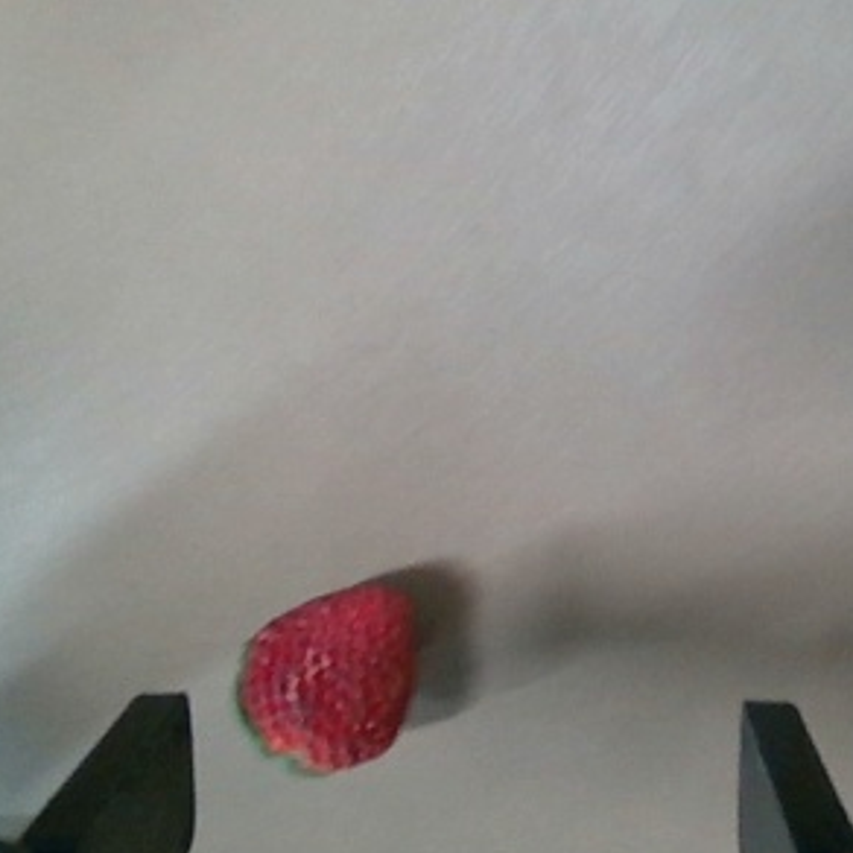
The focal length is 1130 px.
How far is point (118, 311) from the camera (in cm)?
22.1
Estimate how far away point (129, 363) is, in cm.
22.3
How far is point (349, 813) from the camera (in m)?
0.22
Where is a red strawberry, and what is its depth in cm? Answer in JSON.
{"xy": [328, 673], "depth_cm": 18.7}
